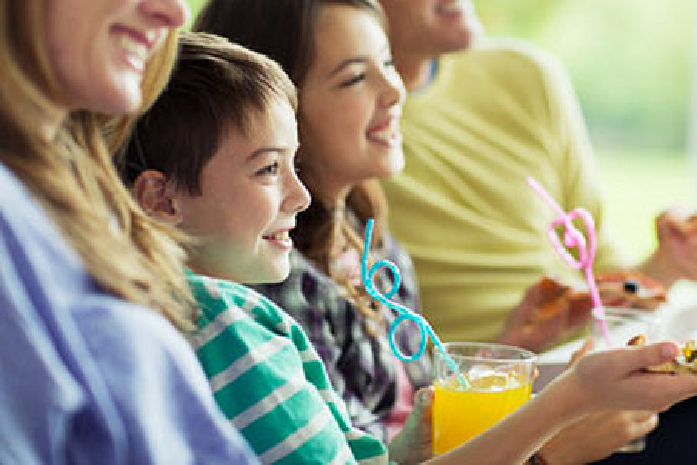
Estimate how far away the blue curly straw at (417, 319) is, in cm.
173.3
